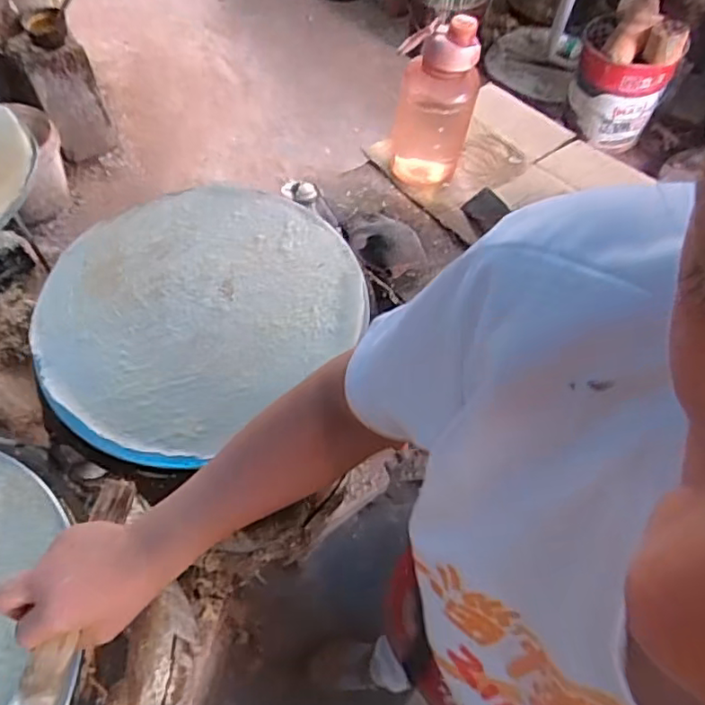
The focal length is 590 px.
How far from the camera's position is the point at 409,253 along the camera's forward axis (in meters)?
0.826

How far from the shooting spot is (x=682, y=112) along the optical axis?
2093mm

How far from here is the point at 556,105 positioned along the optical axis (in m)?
2.114

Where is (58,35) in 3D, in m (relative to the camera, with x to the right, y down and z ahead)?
(-0.925, -0.998, 1.787)

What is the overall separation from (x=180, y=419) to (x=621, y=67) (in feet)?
5.938

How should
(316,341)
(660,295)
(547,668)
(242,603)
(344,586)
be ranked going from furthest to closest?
(344,586) → (242,603) → (316,341) → (547,668) → (660,295)

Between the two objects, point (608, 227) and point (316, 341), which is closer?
point (608, 227)

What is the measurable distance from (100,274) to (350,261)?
29.9 centimetres

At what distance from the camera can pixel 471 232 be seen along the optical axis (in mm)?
891

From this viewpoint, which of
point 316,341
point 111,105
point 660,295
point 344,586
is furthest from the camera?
point 111,105

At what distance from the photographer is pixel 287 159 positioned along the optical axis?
2055 mm

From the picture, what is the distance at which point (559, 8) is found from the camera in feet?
7.157

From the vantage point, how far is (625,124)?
2.000 meters

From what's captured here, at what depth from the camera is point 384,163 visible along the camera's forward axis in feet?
3.082

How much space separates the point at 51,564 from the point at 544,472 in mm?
358

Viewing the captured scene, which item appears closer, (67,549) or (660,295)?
(660,295)

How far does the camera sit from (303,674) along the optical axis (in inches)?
45.24

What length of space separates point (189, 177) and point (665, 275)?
2.012 metres

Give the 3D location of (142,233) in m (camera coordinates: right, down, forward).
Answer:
(-0.259, -0.147, 0.706)

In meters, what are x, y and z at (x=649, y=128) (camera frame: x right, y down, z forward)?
(1.008, -0.762, 2.064)

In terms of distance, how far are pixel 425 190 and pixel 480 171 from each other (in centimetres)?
9.7

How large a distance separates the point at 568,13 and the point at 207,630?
230.7cm

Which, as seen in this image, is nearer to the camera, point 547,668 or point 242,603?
point 547,668
